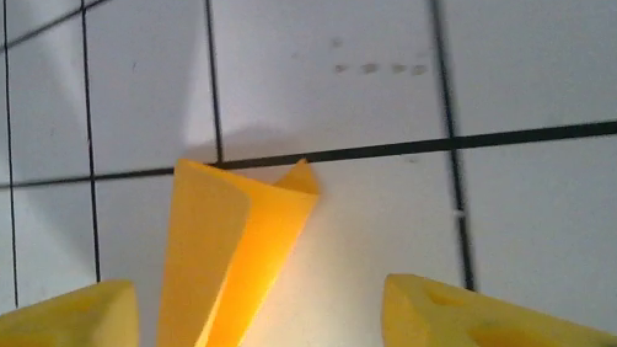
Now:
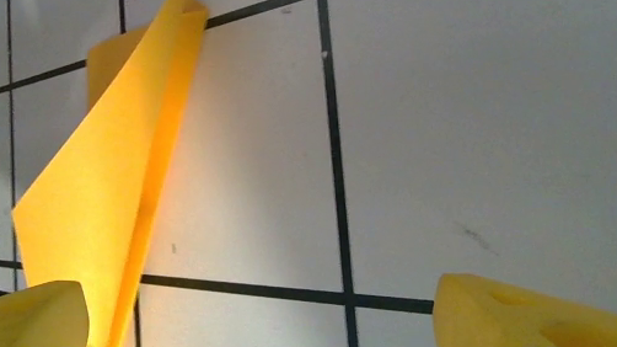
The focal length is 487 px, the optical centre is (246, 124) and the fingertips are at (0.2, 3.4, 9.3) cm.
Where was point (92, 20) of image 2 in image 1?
[183, 127]
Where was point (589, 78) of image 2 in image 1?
out of view
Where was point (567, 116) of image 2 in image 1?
out of view
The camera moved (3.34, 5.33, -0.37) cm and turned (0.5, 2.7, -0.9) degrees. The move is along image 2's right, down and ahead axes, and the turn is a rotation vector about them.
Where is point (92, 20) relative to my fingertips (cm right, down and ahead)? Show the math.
Match in image 1: (183, 127)
Lens distortion: small
Without the rotation = (183, 127) rotated by (-0.5, -2.7, 0.9) degrees = (159, 130)
Parallax in y = 130 - 20 = 110 px
Pixels from centre = 130 - 124 = 6 px
Depth = (focal length · move down - pixels from centre · move ahead) / parallax = (487 · 5.33 - 6 · (-0.37)) / 110 = (2595.71 - (-2.22)) / 110 = 2597.93 / 110 = 23.6 cm
Right of the camera = (x - centre x) · depth / focal length = (92 - 246) · 23.6 / 487 = -7.5 cm
Down from the camera = (y - centre y) · depth / focal length = (20 - 124) · 23.6 / 487 = -5.0 cm
Offset = (right, down, depth) - fingertips = (-7.5, -5.0, 23.6) - (0.2, 3.4, 9.3) = (-7.7, -8.4, 14.3) cm
Between the fingers? no
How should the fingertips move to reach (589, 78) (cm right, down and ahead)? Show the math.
Match in image 1: out of view, so can't triangulate
Depth by eye ≈ 11.6 cm
Right of the camera = (x - centre x) · depth / focal length = (589 - 246) · 11.6 / 487 = 8.2 cm
Down from the camera = (y - centre y) · depth / focal length = (78 - 124) · 11.6 / 487 = -1.1 cm
Offset = (right, down, depth) - fingertips = (8.2, -1.1, 11.6) - (0.2, 3.4, 9.3) = (8.0, -4.5, 2.3) cm
Between the fingers? no
